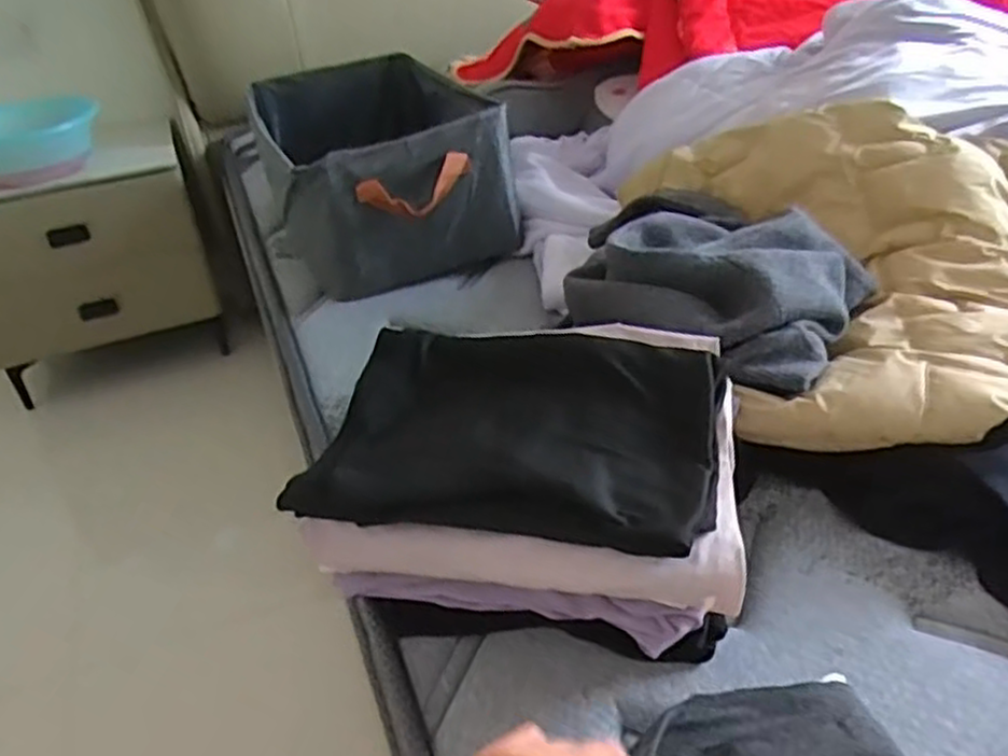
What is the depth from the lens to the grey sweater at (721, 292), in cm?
71.3
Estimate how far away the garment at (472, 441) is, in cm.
57.2
